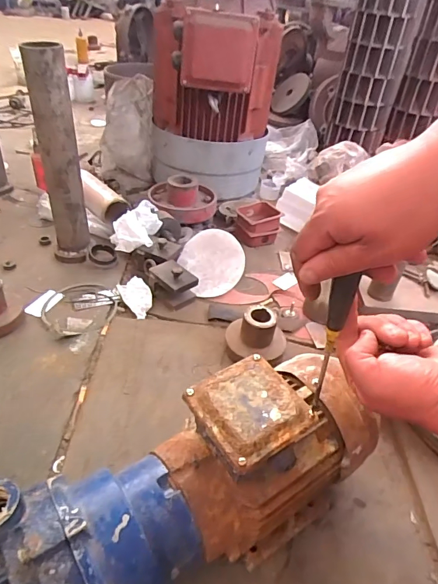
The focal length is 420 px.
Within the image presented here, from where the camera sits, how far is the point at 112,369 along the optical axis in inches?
30.47

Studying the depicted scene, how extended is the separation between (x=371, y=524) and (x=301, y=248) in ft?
1.494

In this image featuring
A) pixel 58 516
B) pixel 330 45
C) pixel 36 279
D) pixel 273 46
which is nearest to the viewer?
pixel 58 516

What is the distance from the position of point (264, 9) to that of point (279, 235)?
1.868 feet

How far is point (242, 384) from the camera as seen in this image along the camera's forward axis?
46.2 centimetres

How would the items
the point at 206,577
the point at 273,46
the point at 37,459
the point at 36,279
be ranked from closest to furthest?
1. the point at 206,577
2. the point at 37,459
3. the point at 36,279
4. the point at 273,46

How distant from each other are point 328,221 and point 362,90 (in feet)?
4.822

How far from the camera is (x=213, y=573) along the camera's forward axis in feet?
1.686

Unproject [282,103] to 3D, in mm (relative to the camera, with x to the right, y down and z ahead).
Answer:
(288, -854, 1929)

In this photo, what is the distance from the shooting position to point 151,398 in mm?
742

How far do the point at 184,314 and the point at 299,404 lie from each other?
1.575ft

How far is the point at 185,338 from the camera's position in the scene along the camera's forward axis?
0.856 m

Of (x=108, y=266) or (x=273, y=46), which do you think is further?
(x=273, y=46)

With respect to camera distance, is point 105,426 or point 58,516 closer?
point 58,516

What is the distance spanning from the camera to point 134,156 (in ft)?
4.441

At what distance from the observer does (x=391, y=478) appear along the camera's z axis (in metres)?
0.645

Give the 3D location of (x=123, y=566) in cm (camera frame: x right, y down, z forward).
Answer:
(-8.9, 25.6, 39.3)

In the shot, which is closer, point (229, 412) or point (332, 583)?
point (229, 412)

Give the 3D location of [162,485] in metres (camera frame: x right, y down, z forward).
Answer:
(-0.061, 0.207, 0.451)

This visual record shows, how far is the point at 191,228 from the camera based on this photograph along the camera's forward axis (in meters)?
1.154

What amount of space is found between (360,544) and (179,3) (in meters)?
1.231

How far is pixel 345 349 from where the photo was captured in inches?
16.21

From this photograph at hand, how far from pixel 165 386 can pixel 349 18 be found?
213.1 cm
